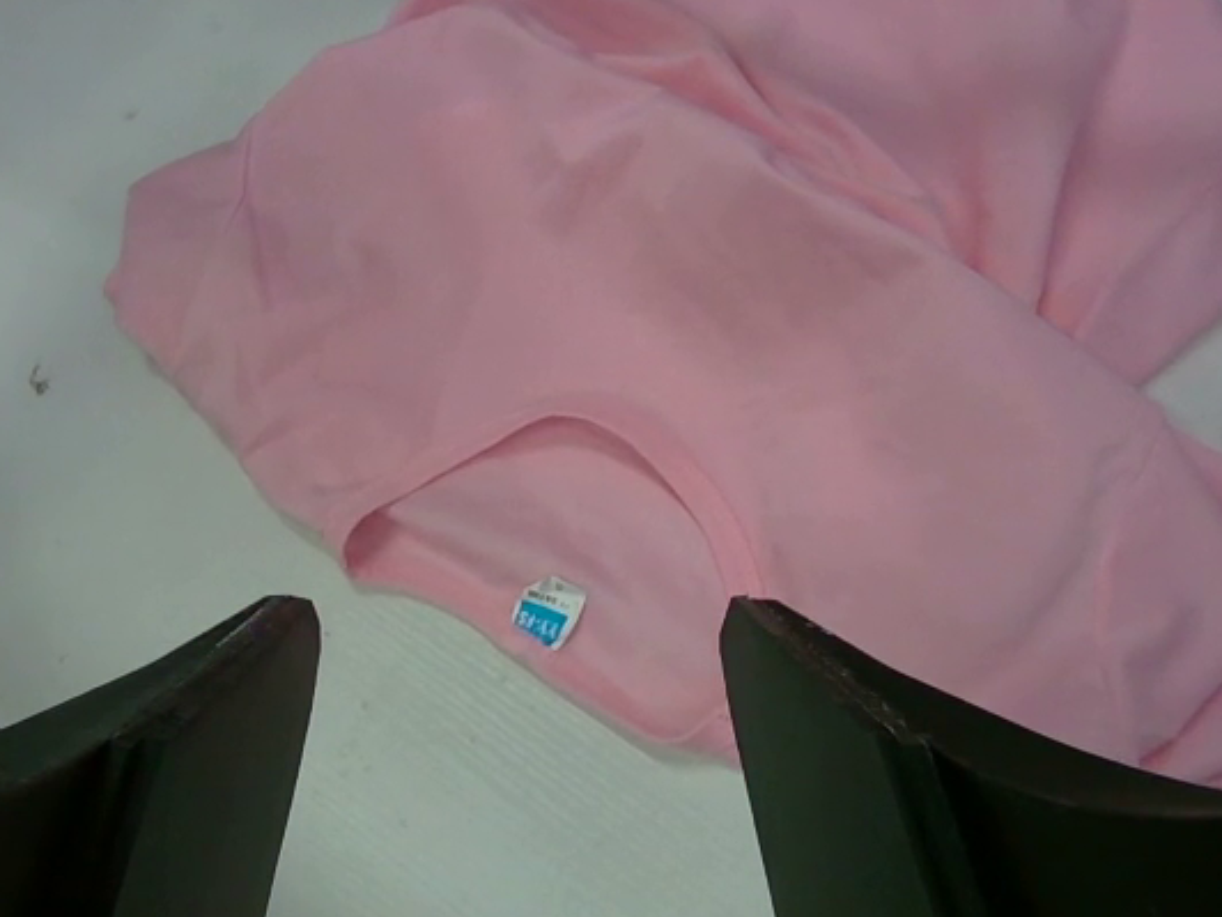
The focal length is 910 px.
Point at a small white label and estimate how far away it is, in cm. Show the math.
Pixel: (547, 610)
Endpoints: (523, 591), (575, 626)
Span in pixels = √((575 − 523)² + (626 − 591)²) = 63 px
Physical span ≈ 2.5 cm
Distance from the camera = focal length × physical span ÷ span in pixels = 910 × 2.5 ÷ 63 = 36.1 cm
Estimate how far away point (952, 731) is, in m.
0.09
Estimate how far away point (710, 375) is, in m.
0.38
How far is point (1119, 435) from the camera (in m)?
0.33
